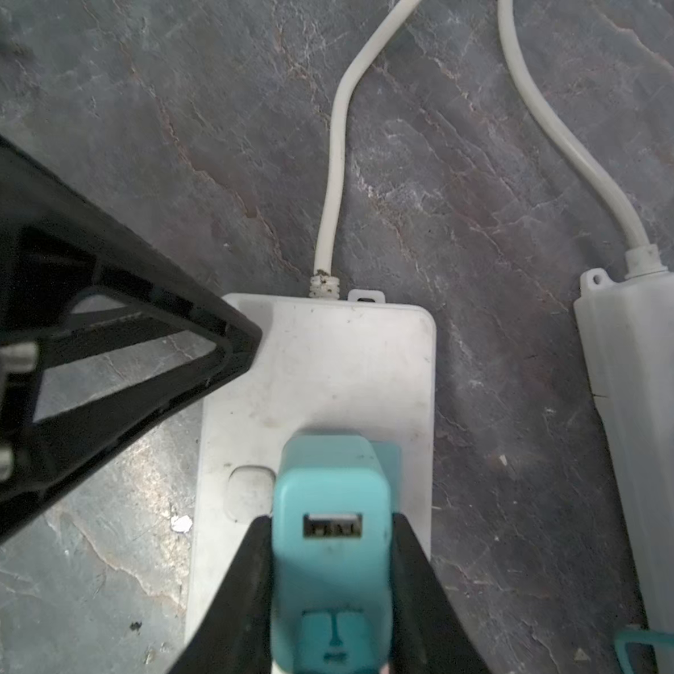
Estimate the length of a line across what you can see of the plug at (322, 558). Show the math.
True span ~ 2.5 cm
Opposite edges: (272, 558), (390, 558)
Span in pixels = 390 - 272 = 118 px
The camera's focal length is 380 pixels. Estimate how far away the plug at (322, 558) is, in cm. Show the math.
Depth = focal length * true span / span in pixels = 380 * 2.5 / 118 = 8.1 cm
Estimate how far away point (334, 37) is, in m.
0.173
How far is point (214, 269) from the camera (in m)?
0.160
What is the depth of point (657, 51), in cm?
18.0
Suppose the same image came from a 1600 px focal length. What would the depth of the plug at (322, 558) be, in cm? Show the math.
Depth = focal length * true span / span in pixels = 1600 * 2.5 / 118 = 33.9 cm
